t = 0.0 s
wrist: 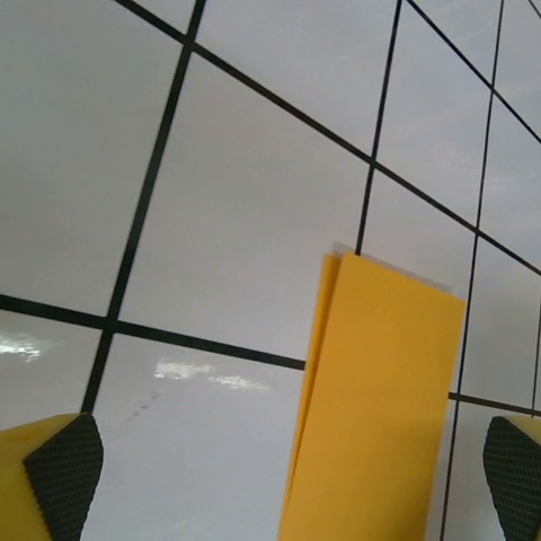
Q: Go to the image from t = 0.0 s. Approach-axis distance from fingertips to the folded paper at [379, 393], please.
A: The folded paper at [379, 393]: 0.094 m.
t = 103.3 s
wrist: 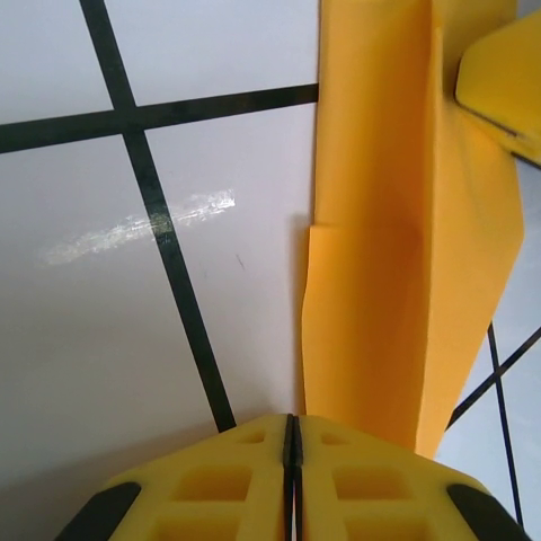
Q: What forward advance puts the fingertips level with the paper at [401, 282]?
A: 0.032 m ahead.
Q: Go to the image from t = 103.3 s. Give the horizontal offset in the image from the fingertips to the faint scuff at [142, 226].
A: I'd say 0.026 m left.
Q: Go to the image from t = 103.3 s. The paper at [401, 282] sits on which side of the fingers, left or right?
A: It's right for the paper at [401, 282].
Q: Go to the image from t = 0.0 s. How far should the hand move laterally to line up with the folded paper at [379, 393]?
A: Around 0.042 m right.
